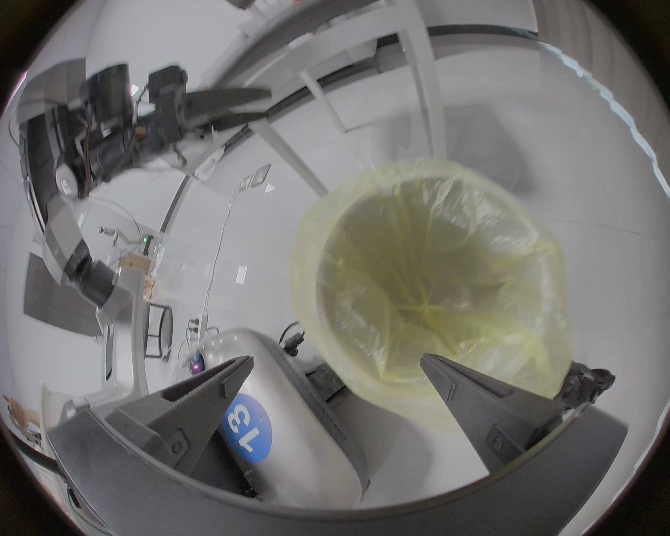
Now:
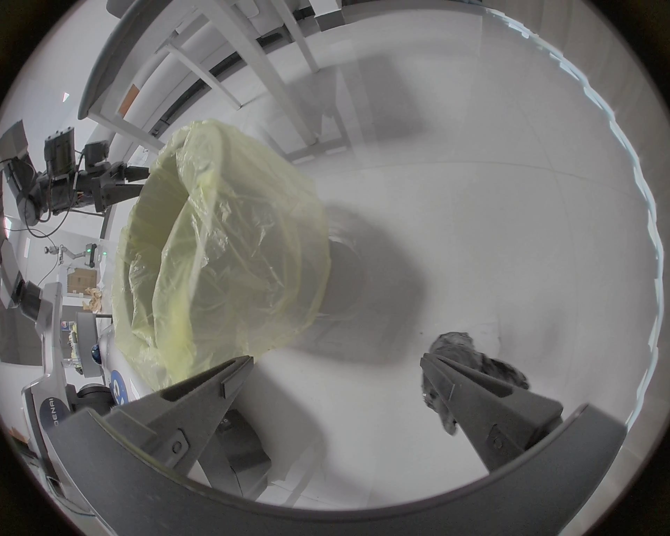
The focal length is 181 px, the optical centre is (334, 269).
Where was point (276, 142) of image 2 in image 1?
hidden
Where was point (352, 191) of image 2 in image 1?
hidden
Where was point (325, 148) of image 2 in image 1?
hidden
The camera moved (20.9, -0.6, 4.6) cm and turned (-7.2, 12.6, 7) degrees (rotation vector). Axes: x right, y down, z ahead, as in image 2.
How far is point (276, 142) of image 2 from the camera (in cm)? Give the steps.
Match in image 1: hidden, so can't triangulate
Depth by eye ≈ 40.0 cm
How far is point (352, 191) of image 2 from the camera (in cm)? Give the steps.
Match in image 1: hidden, so can't triangulate
Depth by eye ≈ 31.4 cm
